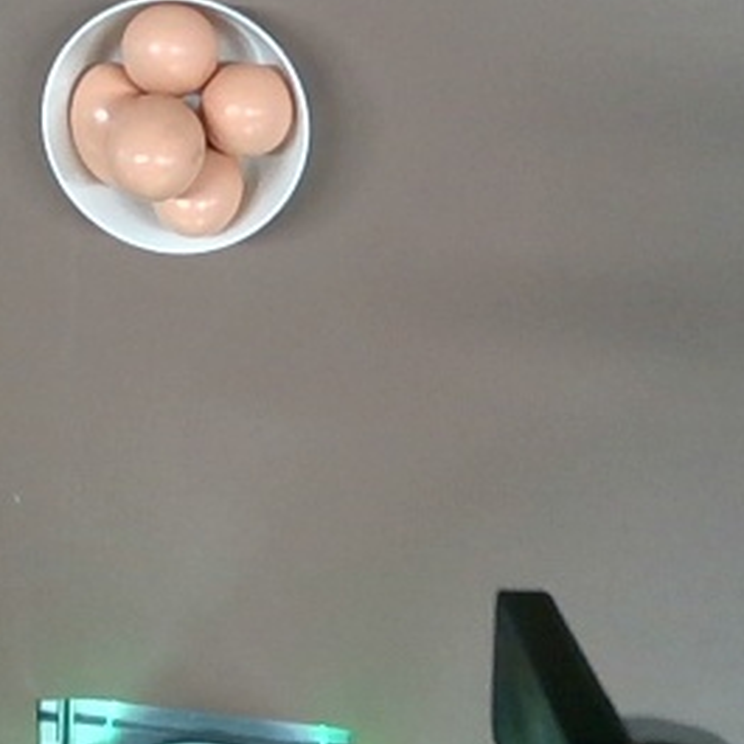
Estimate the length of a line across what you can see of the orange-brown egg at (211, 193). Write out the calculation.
True size ≈ 4.1 cm
Edge pixels: (175, 232), (237, 167)
Apparent size = √((237 - 175)² + (232 - 167)²) = 90 px
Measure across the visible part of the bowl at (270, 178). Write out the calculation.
True size ≈ 12.0 cm
Edge pixels: (43, 124), (307, 124)
Apparent size = 307 - 43 = 264 px
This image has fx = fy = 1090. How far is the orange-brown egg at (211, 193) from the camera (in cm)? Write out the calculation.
Distance from the camera = focal length × true size / apparent size = 1090 × 4.1 / 90 = 49.7 cm
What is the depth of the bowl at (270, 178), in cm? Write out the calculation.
Distance from the camera = focal length × true size / apparent size = 1090 × 12.0 / 264 = 49.5 cm
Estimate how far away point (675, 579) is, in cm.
61.0
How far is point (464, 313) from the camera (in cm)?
55.7
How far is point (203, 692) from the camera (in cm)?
66.6
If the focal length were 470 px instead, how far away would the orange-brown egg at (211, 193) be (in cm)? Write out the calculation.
Distance from the camera = focal length × true size / apparent size = 470 × 4.1 / 90 = 21.4 cm
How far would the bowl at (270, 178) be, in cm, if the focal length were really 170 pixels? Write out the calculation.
Distance from the camera = focal length × true size / apparent size = 170 × 12.0 / 264 = 7.7 cm
